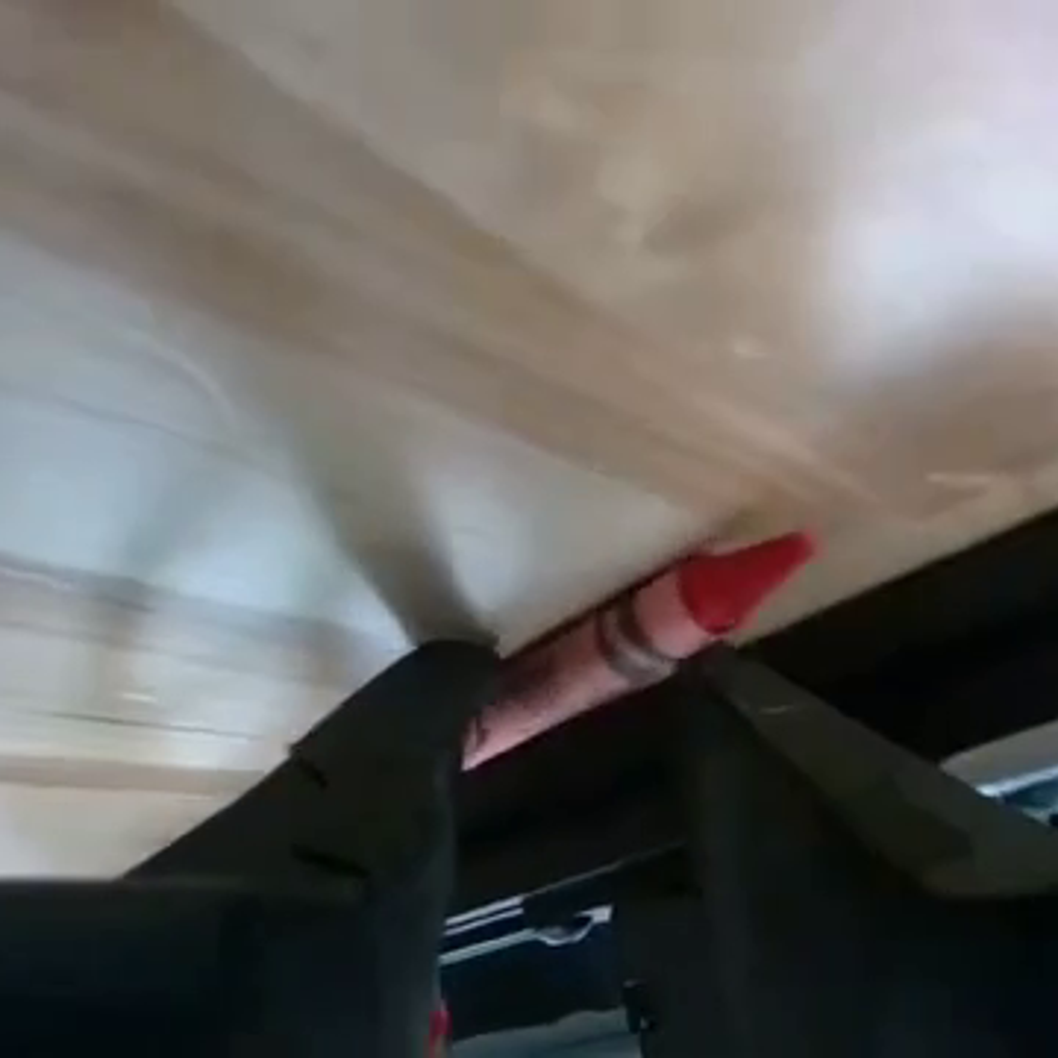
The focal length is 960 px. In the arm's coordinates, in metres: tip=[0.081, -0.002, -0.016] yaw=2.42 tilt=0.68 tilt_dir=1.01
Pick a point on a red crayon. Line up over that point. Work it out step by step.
Red crayon: at (633, 630)
Going straight down, the gripper lands at: (584, 688)
Offset right in the picture ≈ 0.003 m
Offset up in the picture ≈ 0.018 m
Picture right, in the arm's axes = (cos(yaw), sin(yaw)) = (cos(2.42), sin(2.42)) = (-0.751, 0.661)
Picture up, in the arm's axes = (-sin(yaw), cos(yaw)) = (-0.661, -0.751)
Move = offset right * picture right + offset up * picture up = 0.003 * (-0.751, 0.661) + 0.018 * (-0.661, -0.751) = (-0.014, -0.012) m
Goal = tip + move = (0.081, -0.002) + (-0.014, -0.012) = (0.067, -0.014) m
Distance to move = sqrt((-0.014)^2 + (-0.012)^2) = 0.018 m
Already lined up (within 0.02 m)? 0.018 < 0.02, so yes
